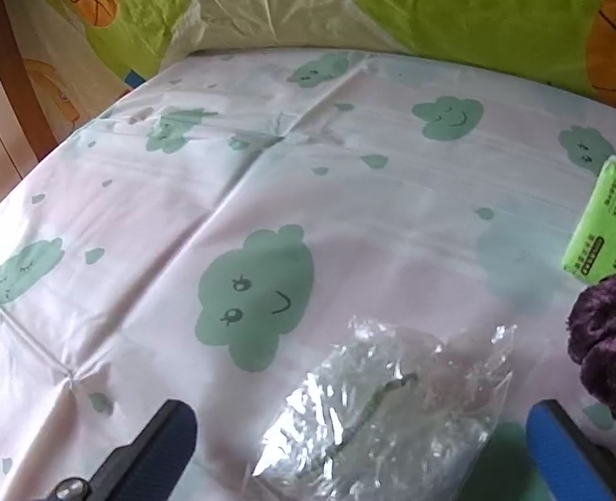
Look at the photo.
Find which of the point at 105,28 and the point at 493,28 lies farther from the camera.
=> the point at 105,28
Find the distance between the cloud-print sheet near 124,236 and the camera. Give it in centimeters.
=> 19.1 cm
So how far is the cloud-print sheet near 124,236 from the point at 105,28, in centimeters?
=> 34.8 cm
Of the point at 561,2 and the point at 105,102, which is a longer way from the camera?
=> the point at 105,102
